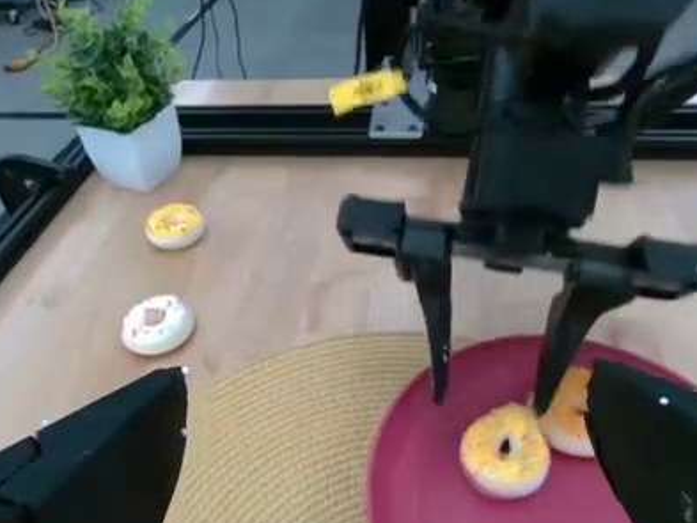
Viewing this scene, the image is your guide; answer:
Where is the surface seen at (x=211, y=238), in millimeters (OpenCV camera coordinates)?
(-115, -19, 480)

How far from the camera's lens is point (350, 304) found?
413 mm

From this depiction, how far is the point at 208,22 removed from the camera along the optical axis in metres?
3.478

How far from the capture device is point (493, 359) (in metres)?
0.336

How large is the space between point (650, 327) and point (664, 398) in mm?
330

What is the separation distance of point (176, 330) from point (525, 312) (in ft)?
0.781

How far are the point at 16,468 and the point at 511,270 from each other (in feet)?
0.921

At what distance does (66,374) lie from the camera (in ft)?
1.232

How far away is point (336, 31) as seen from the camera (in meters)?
3.188

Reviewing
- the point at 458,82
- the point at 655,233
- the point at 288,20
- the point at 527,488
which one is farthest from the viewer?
the point at 288,20

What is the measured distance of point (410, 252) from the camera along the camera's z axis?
287 mm

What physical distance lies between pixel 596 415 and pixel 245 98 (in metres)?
0.614

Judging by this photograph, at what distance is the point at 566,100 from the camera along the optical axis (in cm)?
25.6

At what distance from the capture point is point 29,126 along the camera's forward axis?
2671 mm

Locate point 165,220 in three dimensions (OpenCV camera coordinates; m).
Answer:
(-0.153, -0.034, 0.476)

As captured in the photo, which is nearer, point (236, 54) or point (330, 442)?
point (330, 442)

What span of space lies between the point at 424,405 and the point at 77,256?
0.321 m

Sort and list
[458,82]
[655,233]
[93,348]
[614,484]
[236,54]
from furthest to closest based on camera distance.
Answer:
1. [236,54]
2. [458,82]
3. [655,233]
4. [93,348]
5. [614,484]

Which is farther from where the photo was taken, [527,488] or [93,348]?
[93,348]

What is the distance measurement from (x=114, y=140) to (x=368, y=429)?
33.8 centimetres

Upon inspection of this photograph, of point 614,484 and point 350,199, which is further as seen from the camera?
point 350,199

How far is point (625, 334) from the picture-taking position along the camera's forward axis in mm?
376

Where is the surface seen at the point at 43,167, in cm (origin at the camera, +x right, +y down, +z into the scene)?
(-28.5, -8.8, 52.6)
